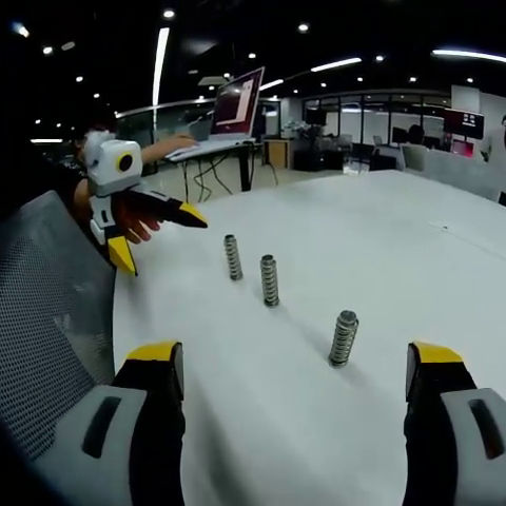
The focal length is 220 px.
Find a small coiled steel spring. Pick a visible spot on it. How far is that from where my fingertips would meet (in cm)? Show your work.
Where the fingertips would meet: at (293, 353), depth ≈ 12.5 cm
Small coiled steel spring: at (230, 241), depth ≈ 25.8 cm
Forward = object depth - fingertip depth = 25.8 - 12.5 = 13.3 cm
Right of the fingertips ≈ -7.0 cm
Down from the fingertips ≈ -7.3 cm
Distance = sqrt(forward^2 + right^2 + down^2) = sqrt(13.3^2 + (-7.0)^2 + (-7.3)^2) = 16.7 cm
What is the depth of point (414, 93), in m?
3.431
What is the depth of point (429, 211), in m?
0.495
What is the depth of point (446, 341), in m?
0.166
